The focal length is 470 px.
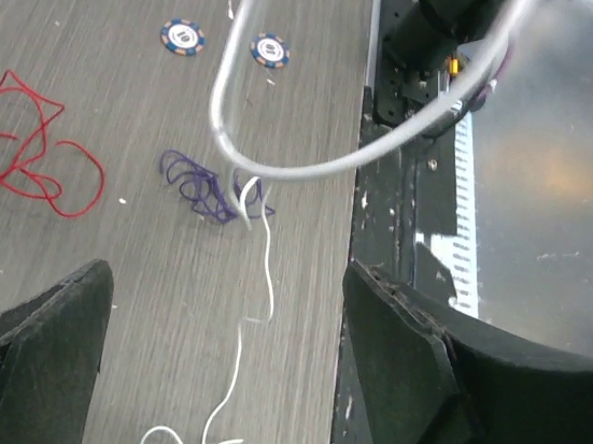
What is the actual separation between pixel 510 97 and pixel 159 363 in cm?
49.3

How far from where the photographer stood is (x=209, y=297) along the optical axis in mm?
343

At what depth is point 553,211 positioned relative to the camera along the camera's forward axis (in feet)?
1.711

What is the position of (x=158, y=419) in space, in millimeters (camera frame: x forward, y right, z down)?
(300, -91, 131)

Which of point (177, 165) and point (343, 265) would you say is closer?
point (177, 165)

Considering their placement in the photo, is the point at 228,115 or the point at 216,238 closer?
the point at 216,238

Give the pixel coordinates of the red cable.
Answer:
(41,154)

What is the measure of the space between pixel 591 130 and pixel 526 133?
10.9 centimetres

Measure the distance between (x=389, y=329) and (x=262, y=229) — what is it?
273 millimetres

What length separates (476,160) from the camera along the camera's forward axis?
1.660 feet

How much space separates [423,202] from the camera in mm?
455

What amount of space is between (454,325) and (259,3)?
45.6 cm

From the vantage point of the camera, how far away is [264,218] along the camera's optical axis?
385mm

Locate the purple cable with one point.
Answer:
(197,186)

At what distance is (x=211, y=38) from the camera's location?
43.4cm

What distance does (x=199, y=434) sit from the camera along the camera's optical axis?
12.07 inches

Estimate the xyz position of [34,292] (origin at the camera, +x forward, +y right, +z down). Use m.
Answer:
(0.296, -0.177, 0.048)

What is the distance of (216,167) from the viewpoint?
385mm

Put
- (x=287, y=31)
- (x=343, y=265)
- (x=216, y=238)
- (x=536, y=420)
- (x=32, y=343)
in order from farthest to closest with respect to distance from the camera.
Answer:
1. (x=287, y=31)
2. (x=343, y=265)
3. (x=216, y=238)
4. (x=32, y=343)
5. (x=536, y=420)
